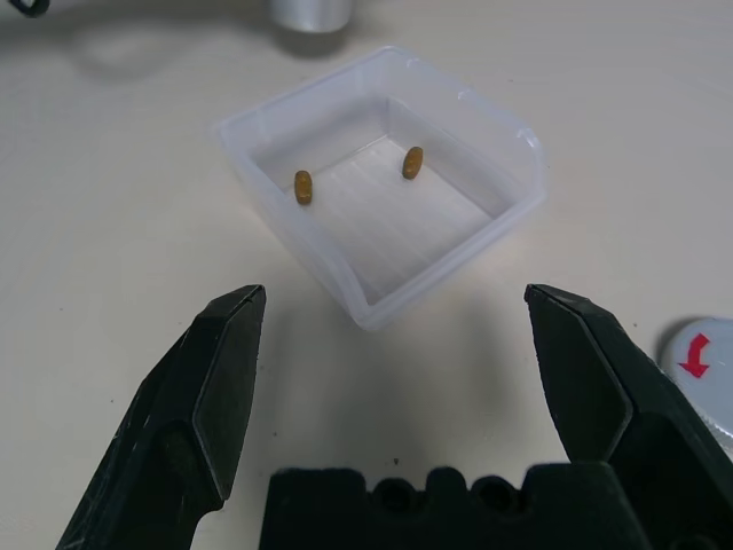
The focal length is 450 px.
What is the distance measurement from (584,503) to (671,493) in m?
0.03

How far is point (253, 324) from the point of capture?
10.7cm

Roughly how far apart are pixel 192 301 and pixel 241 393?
0.10 m

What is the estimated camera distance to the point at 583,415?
0.09m

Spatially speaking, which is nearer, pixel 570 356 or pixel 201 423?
pixel 201 423

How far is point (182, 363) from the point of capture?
0.259 feet

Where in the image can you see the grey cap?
[717, 372]

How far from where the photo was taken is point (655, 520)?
0.07m

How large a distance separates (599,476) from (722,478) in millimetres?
20

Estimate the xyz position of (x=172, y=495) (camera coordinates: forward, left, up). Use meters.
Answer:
(0.067, 0.028, -0.033)

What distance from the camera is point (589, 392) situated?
88mm

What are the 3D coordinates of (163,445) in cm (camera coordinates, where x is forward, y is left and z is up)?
(6.6, 2.9, -2.5)

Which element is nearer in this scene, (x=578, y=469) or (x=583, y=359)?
(x=578, y=469)

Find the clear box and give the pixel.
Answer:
(387, 301)

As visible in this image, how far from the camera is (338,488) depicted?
60mm

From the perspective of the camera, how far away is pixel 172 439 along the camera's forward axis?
6.7cm

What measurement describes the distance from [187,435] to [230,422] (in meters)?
0.01

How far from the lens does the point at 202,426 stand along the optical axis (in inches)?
2.75

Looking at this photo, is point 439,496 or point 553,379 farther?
point 553,379
